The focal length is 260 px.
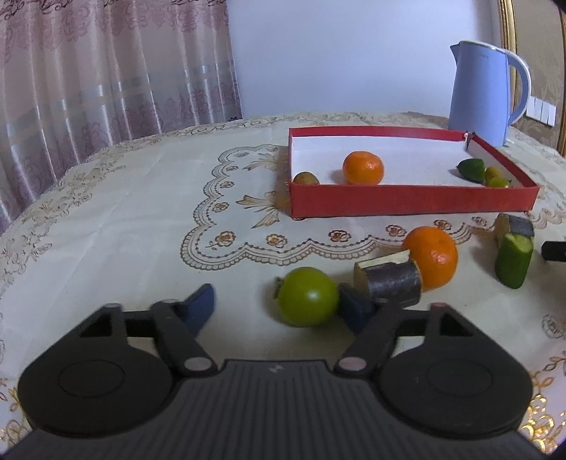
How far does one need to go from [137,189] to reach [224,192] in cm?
13.7

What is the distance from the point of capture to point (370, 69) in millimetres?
921

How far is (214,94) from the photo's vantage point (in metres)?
1.12

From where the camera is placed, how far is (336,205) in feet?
0.73

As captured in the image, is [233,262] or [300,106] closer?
[233,262]

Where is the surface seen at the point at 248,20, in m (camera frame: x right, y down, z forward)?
(-0.131, -0.940, 0.947)

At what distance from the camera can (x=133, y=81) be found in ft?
2.34

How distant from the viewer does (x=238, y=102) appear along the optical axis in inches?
47.76

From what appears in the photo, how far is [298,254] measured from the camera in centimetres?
19.5

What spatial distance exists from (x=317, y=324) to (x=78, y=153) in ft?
2.82

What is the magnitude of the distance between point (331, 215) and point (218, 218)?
105 millimetres

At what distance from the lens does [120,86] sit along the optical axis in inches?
27.53

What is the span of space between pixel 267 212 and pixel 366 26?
1047 millimetres

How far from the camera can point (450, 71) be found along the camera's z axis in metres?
0.78

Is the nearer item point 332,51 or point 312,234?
point 312,234

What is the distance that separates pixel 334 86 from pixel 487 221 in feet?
3.32

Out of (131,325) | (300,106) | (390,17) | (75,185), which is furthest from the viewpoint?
(300,106)

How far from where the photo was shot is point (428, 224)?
0.693ft

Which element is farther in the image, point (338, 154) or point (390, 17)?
point (390, 17)

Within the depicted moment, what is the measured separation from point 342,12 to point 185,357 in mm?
1213

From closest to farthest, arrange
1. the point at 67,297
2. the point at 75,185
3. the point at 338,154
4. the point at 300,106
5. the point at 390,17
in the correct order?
the point at 67,297 → the point at 338,154 → the point at 75,185 → the point at 390,17 → the point at 300,106

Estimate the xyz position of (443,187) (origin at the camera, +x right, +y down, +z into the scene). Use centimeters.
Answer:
(14.9, -3.3, 20.1)

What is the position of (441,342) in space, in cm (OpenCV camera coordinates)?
(4.8, 3.5, 6.1)
